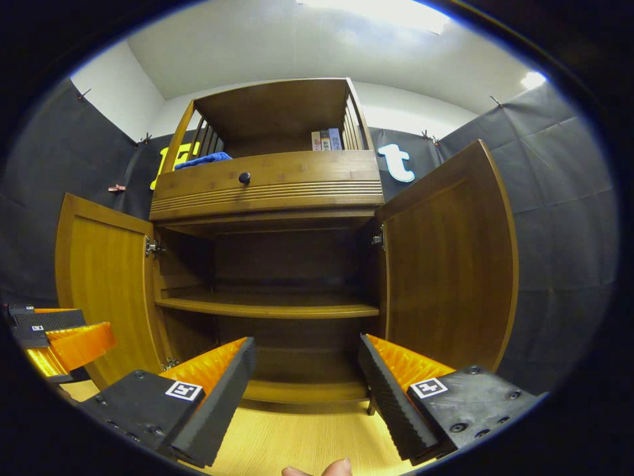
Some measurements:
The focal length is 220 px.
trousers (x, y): Can't see any trousers.
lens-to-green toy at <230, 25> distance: No green toy in view.
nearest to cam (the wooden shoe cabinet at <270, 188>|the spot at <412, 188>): The spot at <412, 188>.
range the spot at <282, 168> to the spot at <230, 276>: 56.3 centimeters.
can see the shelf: True.
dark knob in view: True.
